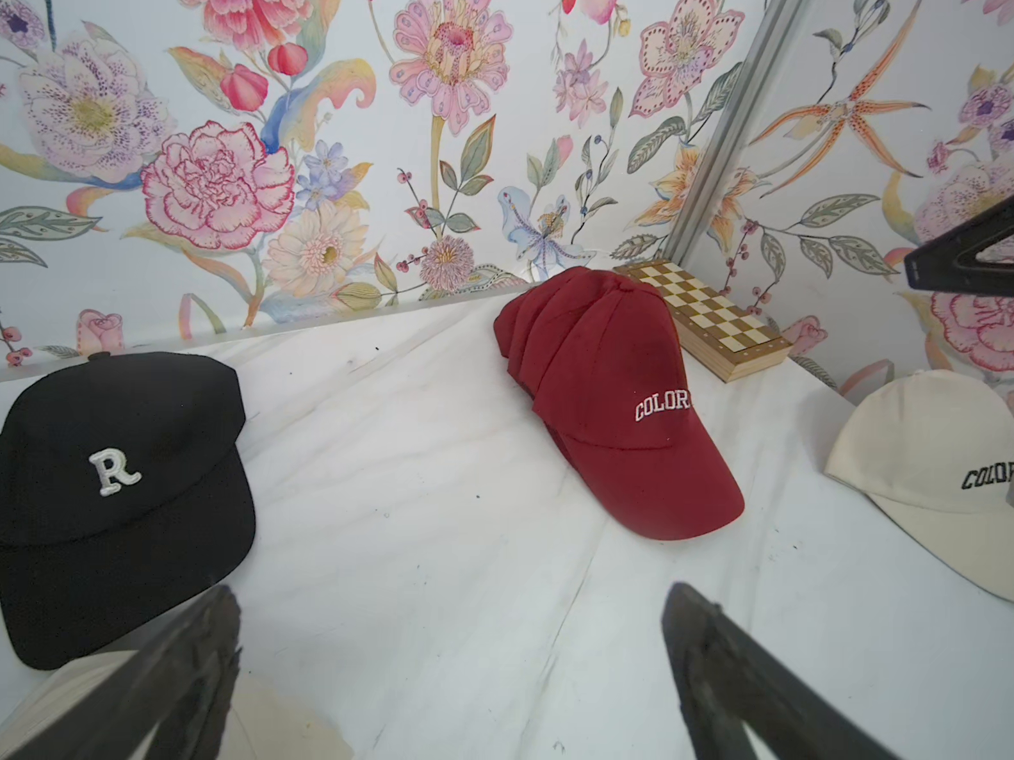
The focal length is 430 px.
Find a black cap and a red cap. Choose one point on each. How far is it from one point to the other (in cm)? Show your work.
Black cap: at (106, 497), depth ≈ 31.8 cm
Red cap: at (597, 347), depth ≈ 40.7 cm
Offset in the image plane ≈ 40.5 cm
Depth offset = 40.7 - 31.8 = 8.9 cm
Straight-line distance = √(offset in the image plane² + depth offset²) = √(40.5² + 8.9²) = 41.5 cm
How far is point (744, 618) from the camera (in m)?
0.35
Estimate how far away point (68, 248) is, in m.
0.45
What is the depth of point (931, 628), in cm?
36.2
